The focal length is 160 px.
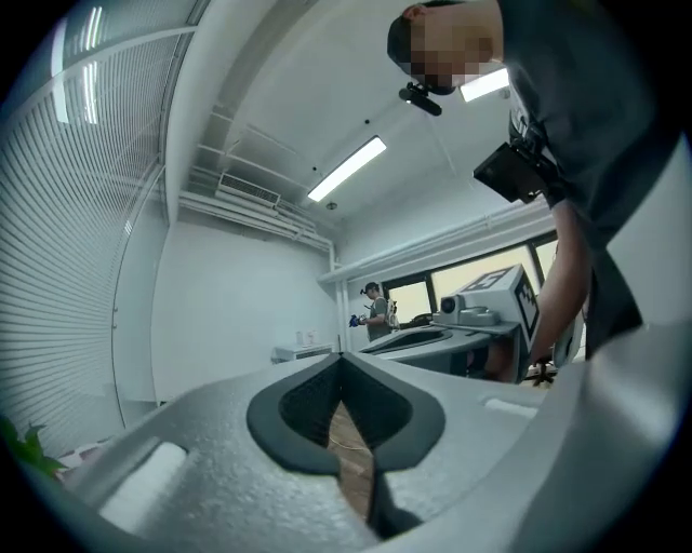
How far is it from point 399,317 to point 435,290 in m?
0.878

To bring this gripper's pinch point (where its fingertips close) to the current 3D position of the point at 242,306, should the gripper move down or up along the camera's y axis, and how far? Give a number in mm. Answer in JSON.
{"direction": "down", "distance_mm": 400}

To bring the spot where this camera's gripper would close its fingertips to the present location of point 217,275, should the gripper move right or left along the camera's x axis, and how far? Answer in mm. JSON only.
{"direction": "left", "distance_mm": 1844}

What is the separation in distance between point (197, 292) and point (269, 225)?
1500 millimetres

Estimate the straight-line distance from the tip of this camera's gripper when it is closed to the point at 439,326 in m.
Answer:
0.104

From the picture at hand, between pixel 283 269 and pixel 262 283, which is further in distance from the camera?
pixel 283 269

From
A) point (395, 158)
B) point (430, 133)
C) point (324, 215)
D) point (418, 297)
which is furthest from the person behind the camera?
point (324, 215)

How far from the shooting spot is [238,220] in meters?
2.185

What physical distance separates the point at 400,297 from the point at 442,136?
282.5cm

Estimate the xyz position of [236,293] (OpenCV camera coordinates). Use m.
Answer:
(-1.624, 0.254, 2.200)

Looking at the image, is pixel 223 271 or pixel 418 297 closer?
pixel 223 271

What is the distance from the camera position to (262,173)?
2147mm

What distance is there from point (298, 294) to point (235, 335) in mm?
1352

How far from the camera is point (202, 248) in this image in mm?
1925

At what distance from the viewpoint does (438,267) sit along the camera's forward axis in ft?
8.647

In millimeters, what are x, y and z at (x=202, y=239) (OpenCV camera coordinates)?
(-2089, -552, 1945)

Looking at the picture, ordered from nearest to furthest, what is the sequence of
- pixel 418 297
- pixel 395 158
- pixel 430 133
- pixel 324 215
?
pixel 430 133 < pixel 395 158 < pixel 418 297 < pixel 324 215

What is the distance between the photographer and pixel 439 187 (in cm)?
232.2

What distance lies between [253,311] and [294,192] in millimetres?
2112

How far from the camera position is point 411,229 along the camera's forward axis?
2622mm

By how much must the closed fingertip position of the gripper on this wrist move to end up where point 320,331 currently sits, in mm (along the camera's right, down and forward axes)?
(-488, 1064, 3111)

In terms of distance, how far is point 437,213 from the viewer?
234.7 centimetres

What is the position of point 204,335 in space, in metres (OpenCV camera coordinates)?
(-1.842, 0.783, 1.710)

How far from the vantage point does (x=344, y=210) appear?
3293 mm

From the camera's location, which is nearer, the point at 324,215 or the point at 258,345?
the point at 258,345

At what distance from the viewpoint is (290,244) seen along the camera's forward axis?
10.458 ft

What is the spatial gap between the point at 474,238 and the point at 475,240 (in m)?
0.037
